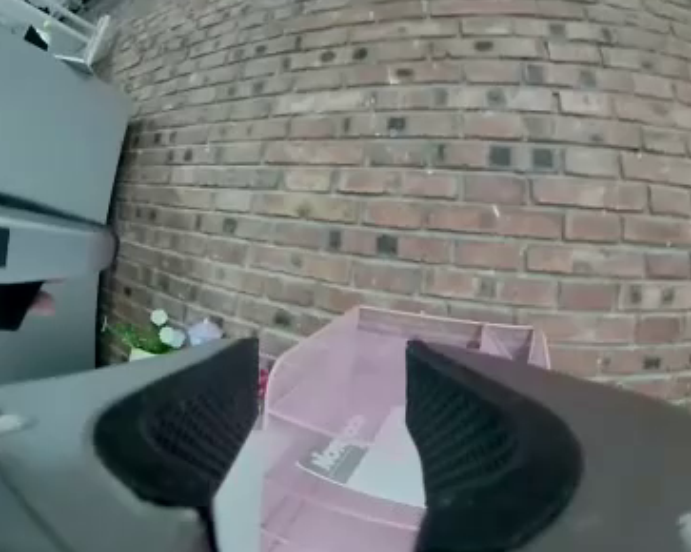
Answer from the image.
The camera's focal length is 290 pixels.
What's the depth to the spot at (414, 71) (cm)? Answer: 47.9 cm.
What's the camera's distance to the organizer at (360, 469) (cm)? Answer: 30.5 cm.
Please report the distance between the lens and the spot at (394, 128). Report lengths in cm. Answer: 50.4 cm.
